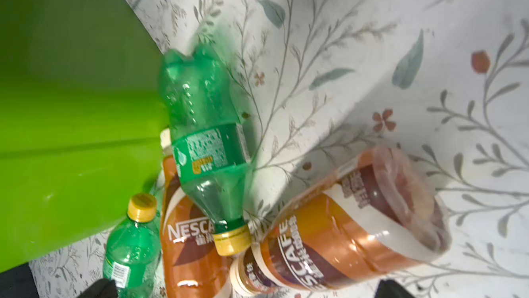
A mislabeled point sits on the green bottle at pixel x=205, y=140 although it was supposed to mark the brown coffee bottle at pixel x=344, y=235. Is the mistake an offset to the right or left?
left
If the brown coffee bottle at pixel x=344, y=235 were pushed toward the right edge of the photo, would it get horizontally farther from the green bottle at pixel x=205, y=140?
yes
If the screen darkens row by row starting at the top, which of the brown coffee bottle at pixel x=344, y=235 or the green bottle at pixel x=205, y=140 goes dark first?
the green bottle
